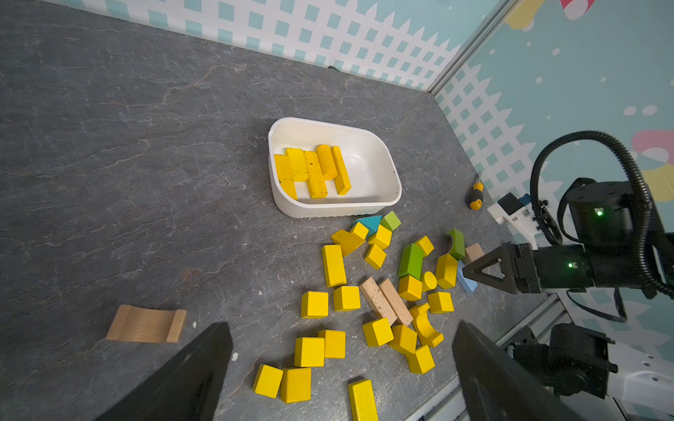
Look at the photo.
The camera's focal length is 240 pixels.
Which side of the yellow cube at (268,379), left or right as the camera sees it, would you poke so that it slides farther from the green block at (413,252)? right
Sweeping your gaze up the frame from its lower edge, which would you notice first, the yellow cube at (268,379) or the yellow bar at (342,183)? the yellow cube
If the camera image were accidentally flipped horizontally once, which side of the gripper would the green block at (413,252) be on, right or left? left
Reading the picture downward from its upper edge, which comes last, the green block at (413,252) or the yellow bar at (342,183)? the green block
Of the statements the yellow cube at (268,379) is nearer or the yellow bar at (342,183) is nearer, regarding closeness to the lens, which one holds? the yellow cube is nearer
